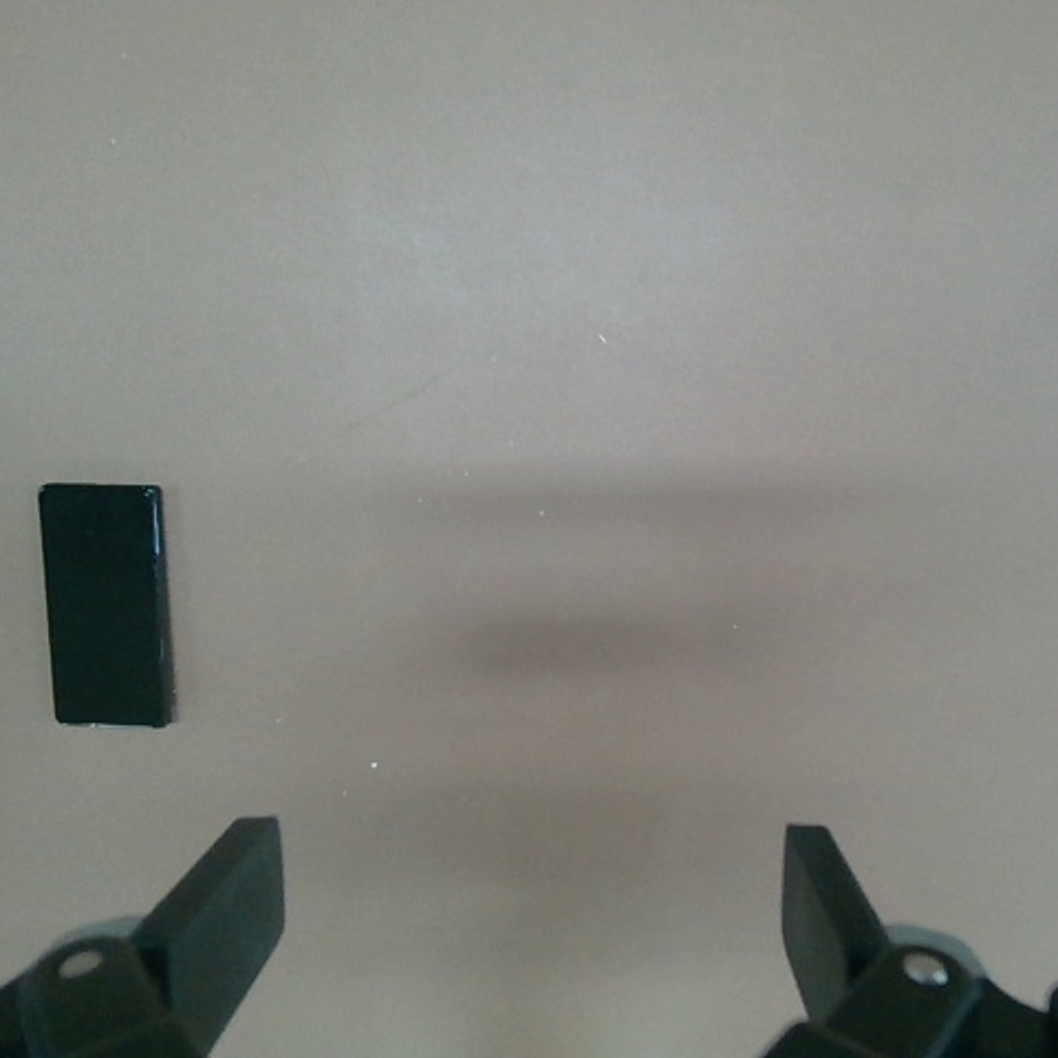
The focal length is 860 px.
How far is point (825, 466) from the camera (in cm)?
53.8
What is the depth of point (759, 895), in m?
0.594
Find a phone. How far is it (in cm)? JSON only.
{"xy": [100, 530], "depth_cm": 53.1}
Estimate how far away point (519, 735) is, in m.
0.567
